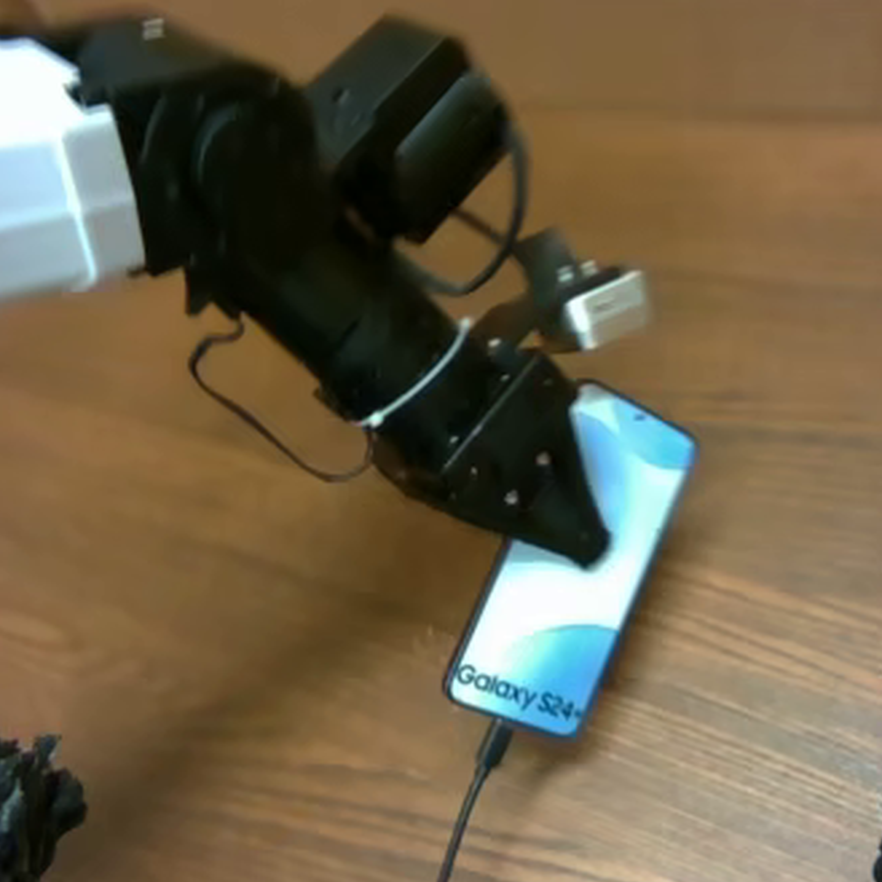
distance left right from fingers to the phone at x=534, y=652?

right 0.023 metres

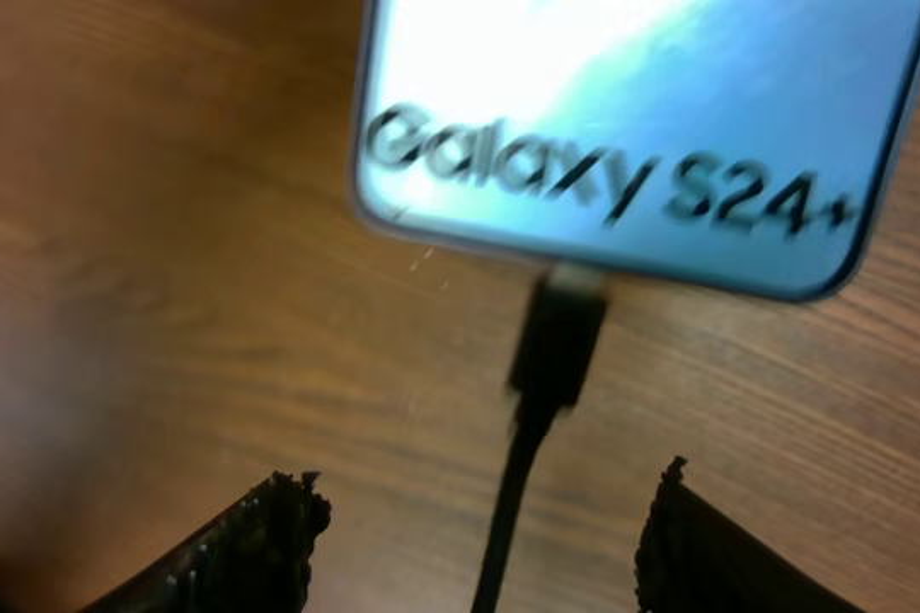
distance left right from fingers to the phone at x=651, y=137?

right 0.023 metres

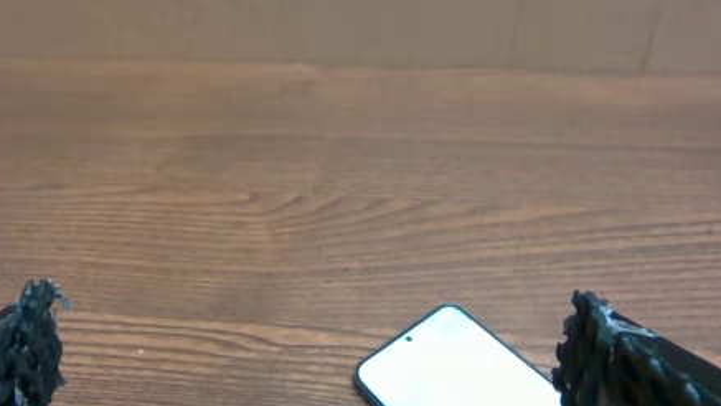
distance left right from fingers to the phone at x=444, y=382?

right 0.063 metres

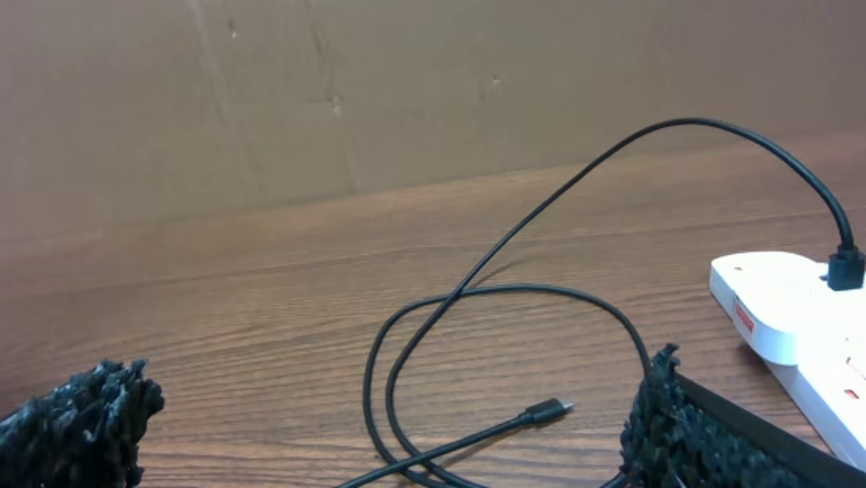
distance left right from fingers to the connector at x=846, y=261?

right 0.231 metres

